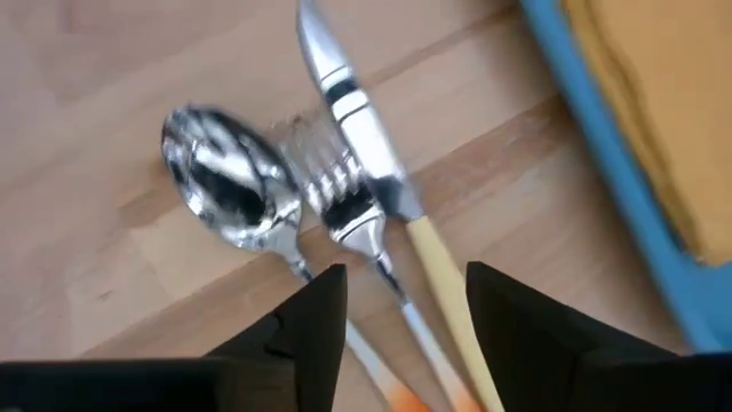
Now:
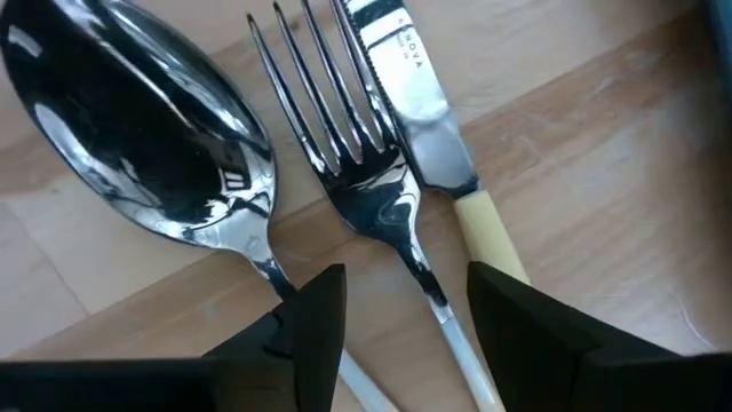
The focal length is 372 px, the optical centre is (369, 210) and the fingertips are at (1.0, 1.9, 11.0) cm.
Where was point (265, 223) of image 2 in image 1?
[295, 233]
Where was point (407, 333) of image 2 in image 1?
[382, 318]
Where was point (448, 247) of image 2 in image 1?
[407, 256]
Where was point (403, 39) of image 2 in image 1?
[367, 117]
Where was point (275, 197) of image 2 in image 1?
[300, 215]
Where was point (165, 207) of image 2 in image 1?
[235, 224]
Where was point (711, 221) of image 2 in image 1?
[607, 231]
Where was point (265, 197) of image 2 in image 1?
[295, 214]
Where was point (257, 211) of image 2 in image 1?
[290, 223]
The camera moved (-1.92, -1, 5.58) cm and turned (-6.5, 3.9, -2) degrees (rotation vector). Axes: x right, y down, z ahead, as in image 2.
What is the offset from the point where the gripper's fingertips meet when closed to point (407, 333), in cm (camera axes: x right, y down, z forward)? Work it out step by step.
Same point in image 1: (382, 318)
Lens distortion: small
Without the rotation = (382, 318) rotated by (6.5, -3.9, 2) degrees = (354, 273)
Disparity in y = 273 - 333 = -60 px
Pixels from centre = 273 - 210 = 63 px
Depth = (focal length * move down - pixels from centre * move ahead) / disparity = (372 * (-1) - 63 * 5.58) / (-60) = (-372 - 351.54) / (-60) = -723.54 / (-60) = 12.1 cm
Right of the camera = (x - centre x) * depth / focal length = (407 - 369) * 12.1 / 372 = 1.2 cm
Down from the camera = (y - centre y) * depth / focal length = (333 - 210) * 12.1 / 372 = 4.0 cm
Offset = (right, down, depth) - fingertips = (1.2, 4.0, 12.1) - (1.0, 1.9, 11.0) = (0.2, 2.1, 1.1) cm
Between the fingers? no
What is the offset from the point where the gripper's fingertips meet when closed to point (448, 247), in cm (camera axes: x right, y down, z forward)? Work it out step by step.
Same point in image 1: (407, 256)
Lens distortion: small
Without the rotation = (407, 256) rotated by (6.5, -3.9, 2) degrees = (380, 214)
Disparity in x = 380 - 448 = -68 px
Pixels from centre = 380 - 369 = 11 px
Depth = (focal length * move right - pixels from centre * move ahead) / disparity = (372 * (-1.92) - 11 * 5.58) / (-68) = (-714.24 - 61.38) / (-68) = -775.62 / (-68) = 11.4 cm
Right of the camera = (x - centre x) * depth / focal length = (448 - 369) * 11.4 / 372 = 2.4 cm
Down from the camera = (y - centre y) * depth / focal length = (247 - 210) * 11.4 / 372 = 1.1 cm
Offset = (right, down, depth) - fingertips = (2.4, 1.1, 11.4) - (1.0, 1.9, 11.0) = (1.4, -0.8, 0.4) cm
Between the fingers? maybe
